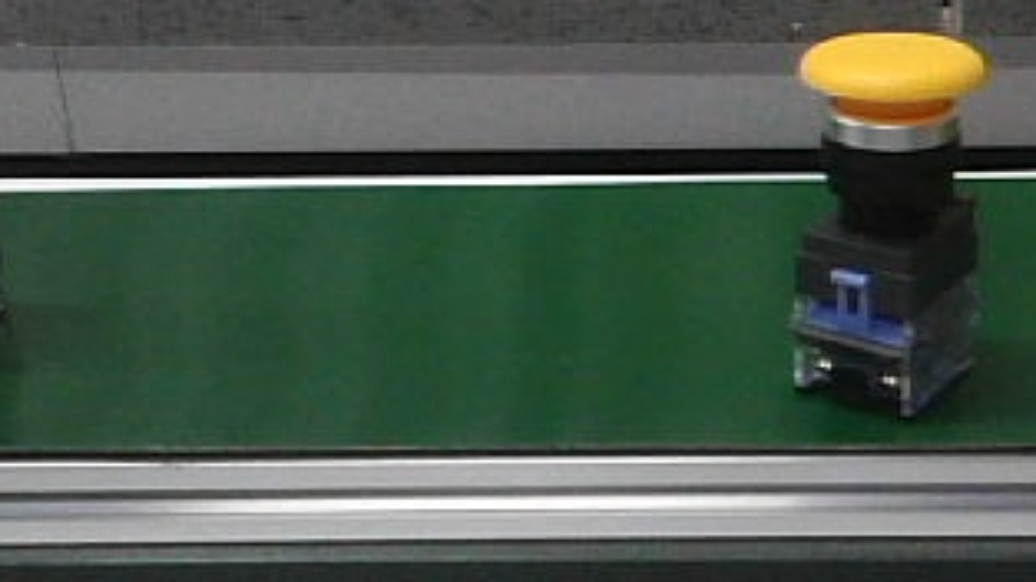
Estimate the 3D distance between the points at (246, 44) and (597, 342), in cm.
35.7
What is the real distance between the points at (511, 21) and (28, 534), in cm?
35.2
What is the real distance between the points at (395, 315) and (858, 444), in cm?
12.5
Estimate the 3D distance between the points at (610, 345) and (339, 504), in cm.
7.3
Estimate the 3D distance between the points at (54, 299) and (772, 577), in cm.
19.4
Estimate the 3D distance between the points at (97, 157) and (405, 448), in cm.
41.9
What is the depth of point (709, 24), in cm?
65.6
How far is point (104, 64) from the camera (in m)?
0.687
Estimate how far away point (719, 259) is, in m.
0.428
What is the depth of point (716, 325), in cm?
39.2
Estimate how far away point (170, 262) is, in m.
0.427
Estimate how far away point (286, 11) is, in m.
0.654
